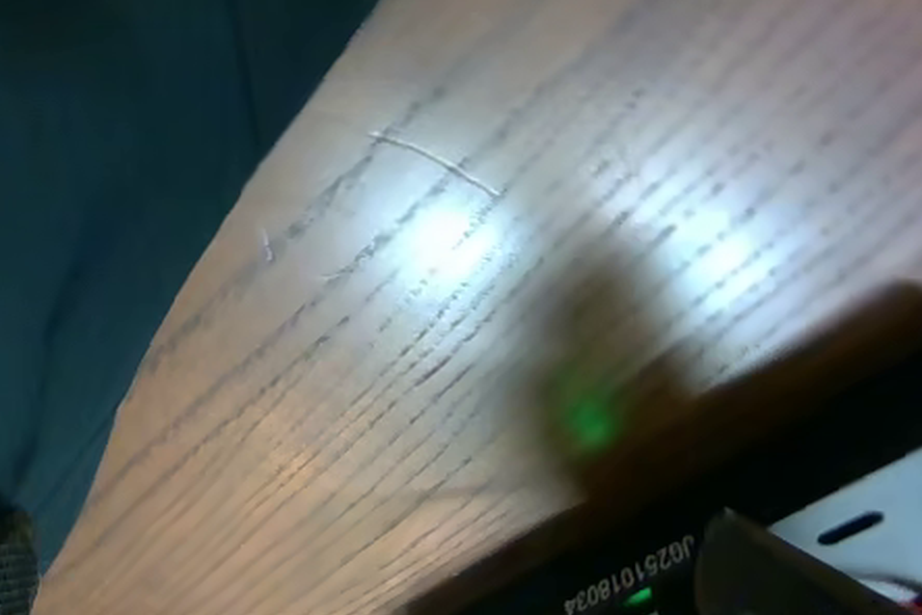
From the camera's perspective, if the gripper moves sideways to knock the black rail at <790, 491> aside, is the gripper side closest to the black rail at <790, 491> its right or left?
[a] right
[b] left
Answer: a
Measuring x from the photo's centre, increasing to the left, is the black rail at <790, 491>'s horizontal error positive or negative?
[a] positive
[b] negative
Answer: b
